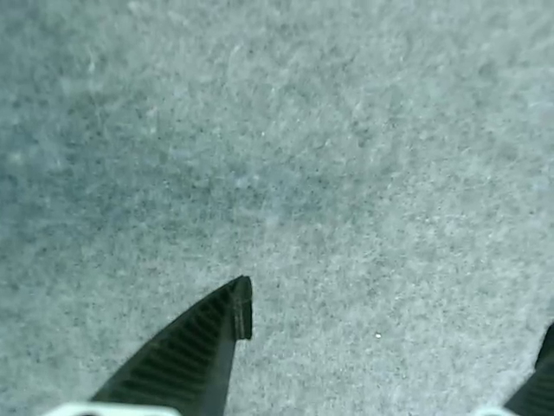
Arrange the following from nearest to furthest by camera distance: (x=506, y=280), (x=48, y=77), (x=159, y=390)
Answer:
(x=159, y=390), (x=48, y=77), (x=506, y=280)

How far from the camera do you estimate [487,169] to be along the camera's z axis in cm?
17.1

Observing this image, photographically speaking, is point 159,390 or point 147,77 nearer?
point 159,390

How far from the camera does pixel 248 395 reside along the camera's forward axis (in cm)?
17.4

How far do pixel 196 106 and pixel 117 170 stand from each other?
42 mm

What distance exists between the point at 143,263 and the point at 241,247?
0.136 ft

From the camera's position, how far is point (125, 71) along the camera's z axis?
0.517 feet

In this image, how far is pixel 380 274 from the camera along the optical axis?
0.173 metres

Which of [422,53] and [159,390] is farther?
[422,53]

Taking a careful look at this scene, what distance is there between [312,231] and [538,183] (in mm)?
103

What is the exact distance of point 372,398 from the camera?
0.585 ft

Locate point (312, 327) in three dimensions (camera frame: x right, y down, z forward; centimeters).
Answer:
(1.1, 5.3, 17.3)

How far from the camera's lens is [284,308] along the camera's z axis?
0.172 metres

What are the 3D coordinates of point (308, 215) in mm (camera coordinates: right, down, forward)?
(9, 3, 168)

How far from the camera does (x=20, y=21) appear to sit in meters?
0.153

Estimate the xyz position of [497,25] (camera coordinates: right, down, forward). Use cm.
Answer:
(8.9, -7.8, 16.6)

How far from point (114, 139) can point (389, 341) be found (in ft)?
0.482

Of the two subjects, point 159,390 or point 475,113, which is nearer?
point 159,390

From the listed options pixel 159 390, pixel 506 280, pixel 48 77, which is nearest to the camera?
pixel 159 390

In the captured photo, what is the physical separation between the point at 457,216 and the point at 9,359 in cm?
20.3

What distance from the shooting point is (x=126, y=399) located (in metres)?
0.079

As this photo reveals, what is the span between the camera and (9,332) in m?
0.165

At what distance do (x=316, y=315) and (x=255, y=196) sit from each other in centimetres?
5.9
